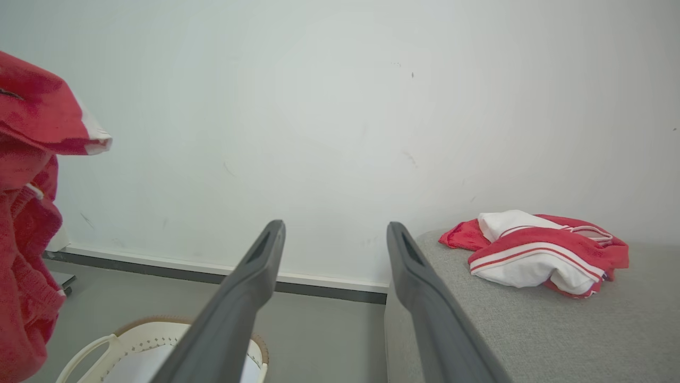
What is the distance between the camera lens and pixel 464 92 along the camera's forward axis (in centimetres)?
49.3

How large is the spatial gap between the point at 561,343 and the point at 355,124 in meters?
0.475

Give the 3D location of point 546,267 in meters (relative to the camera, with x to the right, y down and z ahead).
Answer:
(0.232, 0.062, 0.275)

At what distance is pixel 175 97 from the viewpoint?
1.831ft

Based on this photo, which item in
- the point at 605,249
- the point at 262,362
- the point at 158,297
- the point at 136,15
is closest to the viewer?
the point at 605,249

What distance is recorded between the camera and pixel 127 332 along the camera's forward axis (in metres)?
0.461

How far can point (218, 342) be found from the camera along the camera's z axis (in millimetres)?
60

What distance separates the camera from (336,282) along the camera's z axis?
2.367ft

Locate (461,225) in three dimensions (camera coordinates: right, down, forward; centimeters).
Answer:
(21.7, 2.3, 44.6)

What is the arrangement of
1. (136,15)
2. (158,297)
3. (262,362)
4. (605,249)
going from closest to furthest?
(605,249) → (262,362) → (136,15) → (158,297)

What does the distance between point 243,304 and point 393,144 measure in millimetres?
530

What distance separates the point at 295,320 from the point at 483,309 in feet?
1.668

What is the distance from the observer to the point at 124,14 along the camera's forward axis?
495 mm

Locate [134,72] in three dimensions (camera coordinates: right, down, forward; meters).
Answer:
(-0.442, -0.305, 0.543)

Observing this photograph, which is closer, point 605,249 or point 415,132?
point 605,249

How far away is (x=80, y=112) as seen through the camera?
0.601 feet

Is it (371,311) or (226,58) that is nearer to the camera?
(226,58)

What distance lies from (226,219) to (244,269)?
0.656 m

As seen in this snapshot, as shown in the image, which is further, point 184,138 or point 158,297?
point 158,297

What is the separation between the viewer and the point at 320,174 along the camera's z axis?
601 mm

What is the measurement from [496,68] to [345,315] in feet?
2.179

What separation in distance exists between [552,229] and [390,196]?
1.125 ft

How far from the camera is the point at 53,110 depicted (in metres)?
0.177
